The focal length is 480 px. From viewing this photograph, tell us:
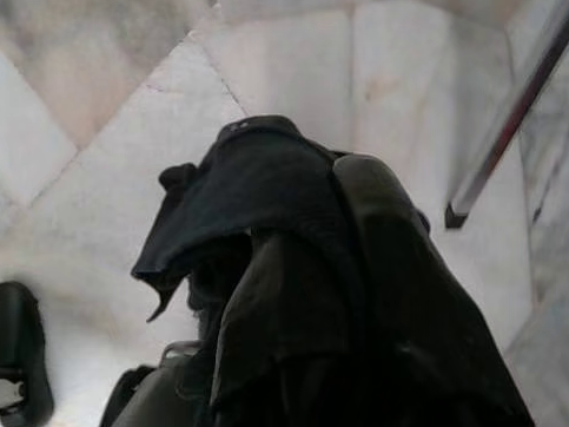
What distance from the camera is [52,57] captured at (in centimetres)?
66.0

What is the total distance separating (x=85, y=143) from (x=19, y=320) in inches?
9.83

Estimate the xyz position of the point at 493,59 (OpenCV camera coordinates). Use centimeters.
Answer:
(30.9, -22.8, 72.0)

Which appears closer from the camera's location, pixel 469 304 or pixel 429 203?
pixel 469 304

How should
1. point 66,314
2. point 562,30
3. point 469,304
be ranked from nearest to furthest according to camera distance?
point 469,304 → point 562,30 → point 66,314

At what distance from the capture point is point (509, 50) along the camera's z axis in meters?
0.724

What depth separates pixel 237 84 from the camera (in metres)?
0.681

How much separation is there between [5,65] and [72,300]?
0.345 m

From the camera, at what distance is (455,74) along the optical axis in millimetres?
713

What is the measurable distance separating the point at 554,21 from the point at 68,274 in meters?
0.637

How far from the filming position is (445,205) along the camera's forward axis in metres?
0.703

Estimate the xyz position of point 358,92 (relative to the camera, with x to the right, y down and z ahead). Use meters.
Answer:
(0.107, -0.175, 0.698)

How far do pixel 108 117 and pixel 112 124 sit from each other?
0.037ft

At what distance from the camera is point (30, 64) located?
0.657 m

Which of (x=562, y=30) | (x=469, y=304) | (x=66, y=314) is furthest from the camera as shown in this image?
(x=66, y=314)

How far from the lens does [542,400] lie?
2.305ft

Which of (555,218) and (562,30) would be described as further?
(555,218)

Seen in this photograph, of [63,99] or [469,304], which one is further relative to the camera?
[63,99]

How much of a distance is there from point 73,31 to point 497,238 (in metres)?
0.679

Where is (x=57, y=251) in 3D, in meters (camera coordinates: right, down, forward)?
(-0.313, 0.053, 0.644)

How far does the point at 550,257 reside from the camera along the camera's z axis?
714mm

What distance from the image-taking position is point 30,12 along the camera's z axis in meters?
0.661

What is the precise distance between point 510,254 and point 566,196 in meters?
0.120
